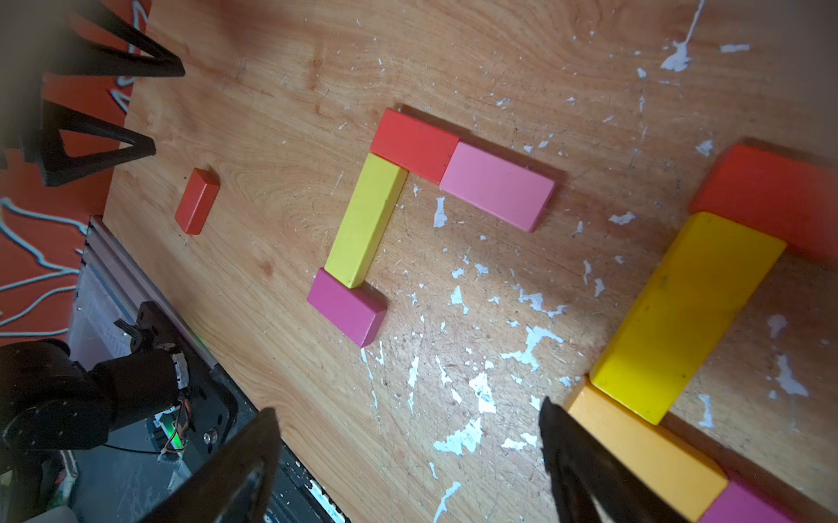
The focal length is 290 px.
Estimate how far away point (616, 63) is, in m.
0.16
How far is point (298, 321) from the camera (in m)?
0.26
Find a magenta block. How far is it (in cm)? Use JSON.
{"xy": [737, 505], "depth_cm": 12.3}
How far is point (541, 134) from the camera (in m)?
0.17
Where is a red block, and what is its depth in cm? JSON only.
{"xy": [408, 142], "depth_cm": 19.5}
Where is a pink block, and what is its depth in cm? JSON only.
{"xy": [504, 189], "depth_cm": 16.7}
